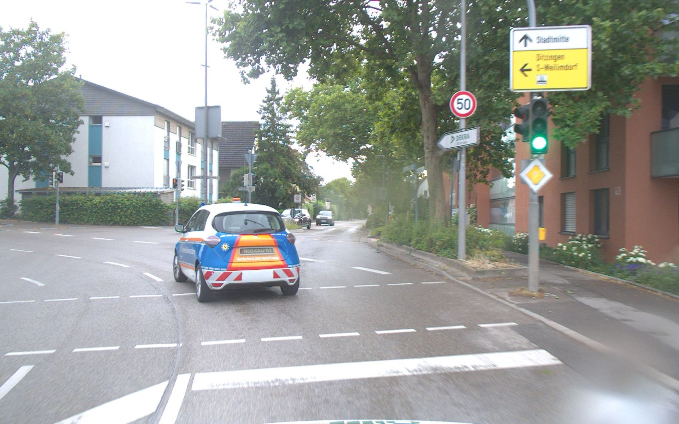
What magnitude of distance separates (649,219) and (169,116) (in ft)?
121

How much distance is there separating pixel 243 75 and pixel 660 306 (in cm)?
1193

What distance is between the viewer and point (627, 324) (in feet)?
23.1

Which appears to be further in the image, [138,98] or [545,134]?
[138,98]

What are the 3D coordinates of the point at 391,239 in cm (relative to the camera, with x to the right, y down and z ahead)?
(147, 93, 1821)

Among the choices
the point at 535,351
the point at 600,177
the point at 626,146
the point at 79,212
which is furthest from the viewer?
the point at 79,212

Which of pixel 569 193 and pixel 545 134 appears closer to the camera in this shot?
pixel 569 193

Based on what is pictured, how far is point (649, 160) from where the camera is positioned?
16.9 meters

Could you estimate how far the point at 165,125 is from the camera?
44330 mm

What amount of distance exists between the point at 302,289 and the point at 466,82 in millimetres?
7921

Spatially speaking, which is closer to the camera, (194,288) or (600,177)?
(194,288)

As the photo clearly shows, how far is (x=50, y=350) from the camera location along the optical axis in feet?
20.7

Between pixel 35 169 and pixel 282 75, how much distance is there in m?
26.5

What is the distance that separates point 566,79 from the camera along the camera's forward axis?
935 centimetres

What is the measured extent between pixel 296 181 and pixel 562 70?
5773cm

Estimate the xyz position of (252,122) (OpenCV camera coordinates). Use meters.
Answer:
(-11.46, -10.23, 70.81)

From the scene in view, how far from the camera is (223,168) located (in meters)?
66.0

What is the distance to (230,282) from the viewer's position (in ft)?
28.3

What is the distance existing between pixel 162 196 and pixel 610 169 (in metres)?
28.7

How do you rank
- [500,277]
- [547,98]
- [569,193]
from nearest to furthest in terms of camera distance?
1. [500,277]
2. [547,98]
3. [569,193]

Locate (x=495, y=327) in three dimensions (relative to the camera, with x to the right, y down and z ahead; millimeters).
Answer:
(1857, 1403, 7054)

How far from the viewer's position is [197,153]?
52216 millimetres

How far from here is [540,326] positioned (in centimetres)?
712
